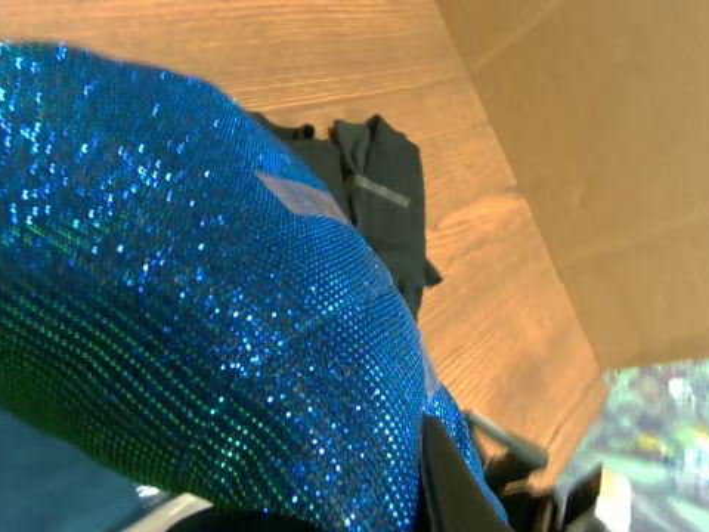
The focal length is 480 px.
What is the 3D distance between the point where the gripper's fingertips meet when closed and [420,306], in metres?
0.528

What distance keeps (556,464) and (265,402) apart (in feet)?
2.494

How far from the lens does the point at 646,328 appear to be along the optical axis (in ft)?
2.569

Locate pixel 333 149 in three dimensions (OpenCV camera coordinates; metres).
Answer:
(-0.023, -0.128, 0.532)

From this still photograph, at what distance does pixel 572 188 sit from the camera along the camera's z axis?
0.783 m

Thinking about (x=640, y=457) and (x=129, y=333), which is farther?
(x=640, y=457)

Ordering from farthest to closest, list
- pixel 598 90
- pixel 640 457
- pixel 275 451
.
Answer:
1. pixel 640 457
2. pixel 598 90
3. pixel 275 451

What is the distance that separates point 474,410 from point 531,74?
54.0cm

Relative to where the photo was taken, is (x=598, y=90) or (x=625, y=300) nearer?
(x=598, y=90)

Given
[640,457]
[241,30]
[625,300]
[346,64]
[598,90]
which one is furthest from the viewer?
[640,457]

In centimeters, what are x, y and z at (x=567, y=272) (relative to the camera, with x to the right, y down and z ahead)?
(38.0, 1.2, 83.4)

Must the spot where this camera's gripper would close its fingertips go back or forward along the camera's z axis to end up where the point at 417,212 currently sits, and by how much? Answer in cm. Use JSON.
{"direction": "forward", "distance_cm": 51.8}

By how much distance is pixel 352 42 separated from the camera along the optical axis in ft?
2.178

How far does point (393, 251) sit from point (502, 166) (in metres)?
0.368

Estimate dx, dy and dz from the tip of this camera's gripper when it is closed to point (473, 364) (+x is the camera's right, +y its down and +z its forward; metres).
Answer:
(0.160, 0.101, 0.556)

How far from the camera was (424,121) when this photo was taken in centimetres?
71.8

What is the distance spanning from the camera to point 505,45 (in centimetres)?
77.9

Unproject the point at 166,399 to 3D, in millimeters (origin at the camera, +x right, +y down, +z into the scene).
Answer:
(-30, 21, 77)

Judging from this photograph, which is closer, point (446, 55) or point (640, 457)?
point (446, 55)

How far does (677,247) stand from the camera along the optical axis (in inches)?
27.89

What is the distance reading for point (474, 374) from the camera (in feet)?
2.126

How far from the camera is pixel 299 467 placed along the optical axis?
0.067 meters

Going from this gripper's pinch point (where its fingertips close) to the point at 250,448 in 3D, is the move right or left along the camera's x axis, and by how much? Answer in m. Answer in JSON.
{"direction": "left", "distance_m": 0.019}

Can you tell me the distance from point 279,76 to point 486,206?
1.234ft

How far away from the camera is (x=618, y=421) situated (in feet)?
2.868

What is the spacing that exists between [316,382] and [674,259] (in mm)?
815
